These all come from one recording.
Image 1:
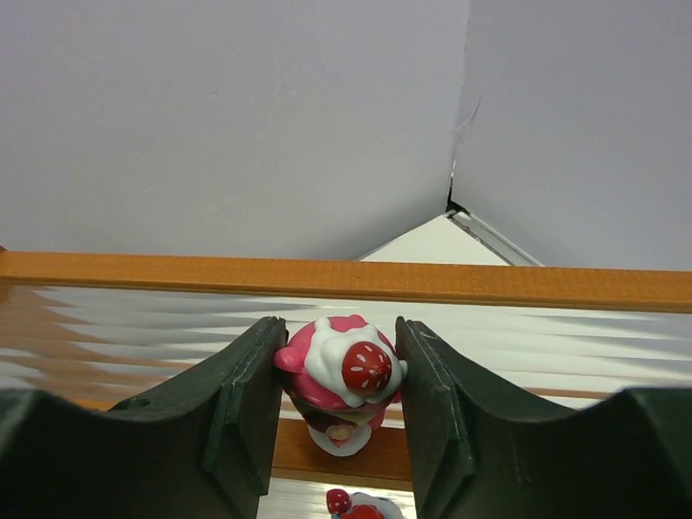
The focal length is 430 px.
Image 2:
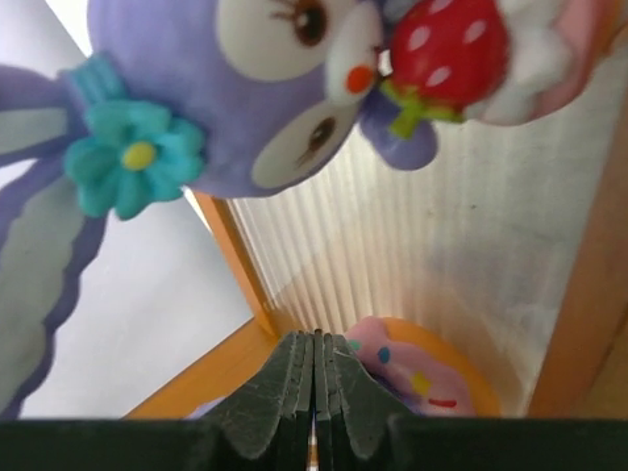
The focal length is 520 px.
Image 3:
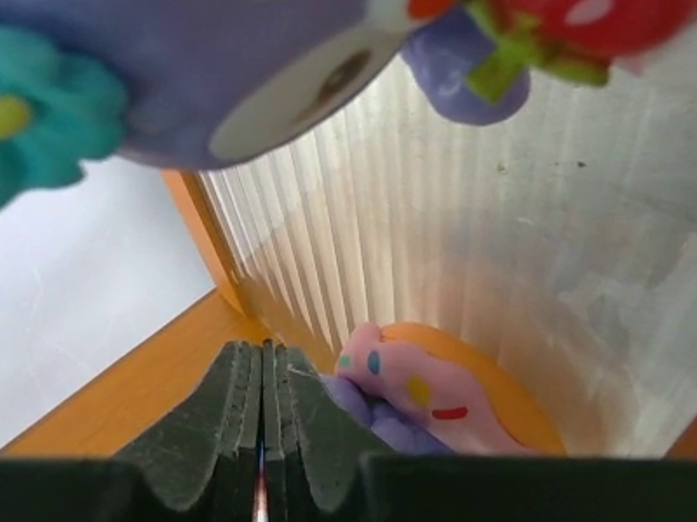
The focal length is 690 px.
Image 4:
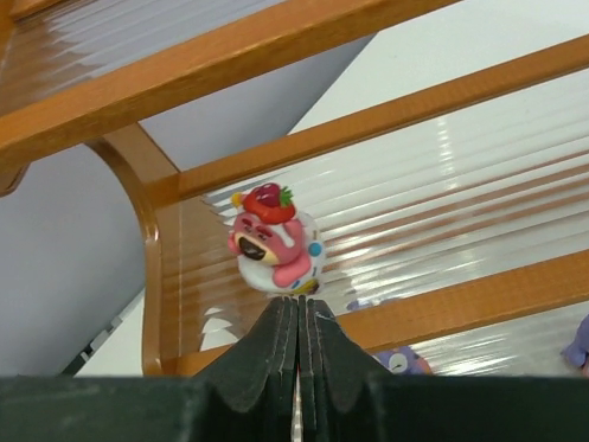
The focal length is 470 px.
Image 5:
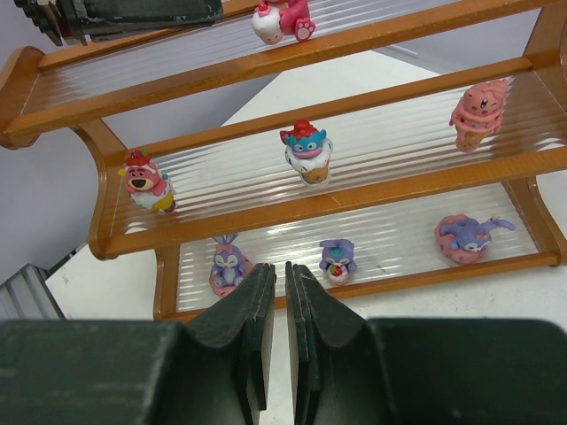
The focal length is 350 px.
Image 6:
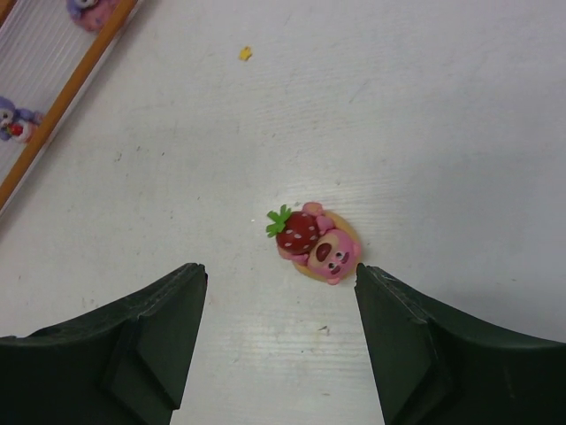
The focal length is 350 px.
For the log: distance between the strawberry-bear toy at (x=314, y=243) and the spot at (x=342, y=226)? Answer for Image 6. ~3.0 centimeters
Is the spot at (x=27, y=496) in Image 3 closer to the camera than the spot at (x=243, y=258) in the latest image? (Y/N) Y
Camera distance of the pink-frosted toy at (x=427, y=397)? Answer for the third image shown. ~14.4 centimeters
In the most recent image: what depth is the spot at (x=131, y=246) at ~34.0 centimeters
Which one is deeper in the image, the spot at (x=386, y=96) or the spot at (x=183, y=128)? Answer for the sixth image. the spot at (x=183, y=128)
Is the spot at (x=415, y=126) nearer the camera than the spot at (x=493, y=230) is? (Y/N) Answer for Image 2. Y
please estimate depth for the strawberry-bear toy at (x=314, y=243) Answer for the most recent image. ~24.3 centimeters
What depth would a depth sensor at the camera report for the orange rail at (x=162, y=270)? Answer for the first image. ~22.6 centimeters
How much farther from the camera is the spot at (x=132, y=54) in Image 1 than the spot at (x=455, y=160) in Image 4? 9.0 centimeters
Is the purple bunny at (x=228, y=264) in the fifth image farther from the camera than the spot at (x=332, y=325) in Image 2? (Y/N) Y
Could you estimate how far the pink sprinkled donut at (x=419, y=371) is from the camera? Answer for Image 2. ~14.1 centimeters
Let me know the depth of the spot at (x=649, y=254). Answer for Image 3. ~9.6 centimeters
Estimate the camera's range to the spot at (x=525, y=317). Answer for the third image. ~13.6 centimeters
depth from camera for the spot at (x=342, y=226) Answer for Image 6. ~26.0 centimeters
